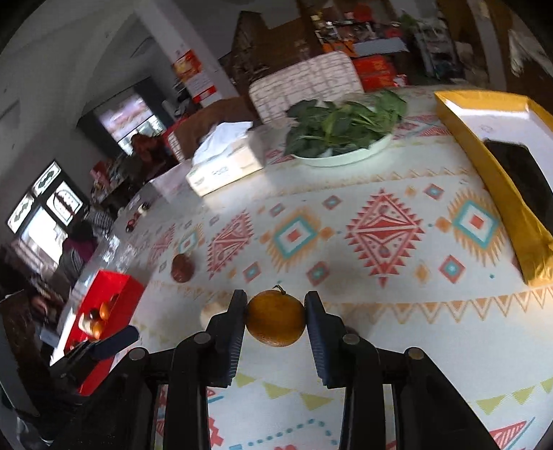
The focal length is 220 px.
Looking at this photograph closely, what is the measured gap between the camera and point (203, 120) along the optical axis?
85.3cm

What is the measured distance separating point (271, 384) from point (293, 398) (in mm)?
21

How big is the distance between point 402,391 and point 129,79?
7155 mm

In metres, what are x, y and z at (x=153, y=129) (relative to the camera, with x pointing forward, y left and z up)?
(5.255, 3.546, 2.831)

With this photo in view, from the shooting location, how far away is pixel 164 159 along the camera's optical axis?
3333 millimetres

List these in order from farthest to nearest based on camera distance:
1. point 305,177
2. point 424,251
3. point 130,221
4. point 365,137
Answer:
1. point 130,221
2. point 305,177
3. point 365,137
4. point 424,251

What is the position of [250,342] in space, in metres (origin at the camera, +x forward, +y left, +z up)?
(0.162, 0.022, -0.096)

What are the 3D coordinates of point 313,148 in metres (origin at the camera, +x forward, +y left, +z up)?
(0.287, -0.051, 0.105)

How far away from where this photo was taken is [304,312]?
10.9 cm

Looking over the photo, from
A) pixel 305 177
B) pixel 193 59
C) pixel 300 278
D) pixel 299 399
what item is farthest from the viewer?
pixel 193 59

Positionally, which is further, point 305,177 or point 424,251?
point 305,177

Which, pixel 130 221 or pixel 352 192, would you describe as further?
pixel 130 221

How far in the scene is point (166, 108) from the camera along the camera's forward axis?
217.57 inches

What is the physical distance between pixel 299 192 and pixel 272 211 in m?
0.04

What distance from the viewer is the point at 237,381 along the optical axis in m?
0.14

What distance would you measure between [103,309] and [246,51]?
13.624 feet

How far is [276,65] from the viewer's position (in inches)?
115.85

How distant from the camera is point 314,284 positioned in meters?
0.18

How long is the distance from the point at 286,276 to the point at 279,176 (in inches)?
7.09

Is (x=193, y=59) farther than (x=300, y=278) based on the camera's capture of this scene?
Yes

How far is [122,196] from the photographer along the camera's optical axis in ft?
11.11

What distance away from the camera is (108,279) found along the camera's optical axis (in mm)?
401

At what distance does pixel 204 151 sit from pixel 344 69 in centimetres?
59.5
